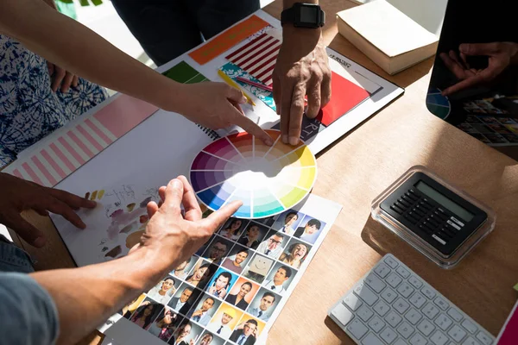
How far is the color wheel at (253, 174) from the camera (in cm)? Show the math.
Opposite edges: (189, 174), (316, 174)
Real size ≈ 24.4 cm
Size in pixels = 316 - 189 = 127 px
Focal length ≈ 400 px
Distance from the camera = focal length * real size / size in pixels = 400 * 24.4 / 127 = 76.9 cm
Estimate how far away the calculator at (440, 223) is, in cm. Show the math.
Opposite edges: (388, 186), (474, 246)
Real size ≈ 17.4 cm
Size in pixels = sqrt((474 - 388)^2 + (246 - 186)^2) = 105 px
Distance from the camera = focal length * real size / size in pixels = 400 * 17.4 / 105 = 66.3 cm
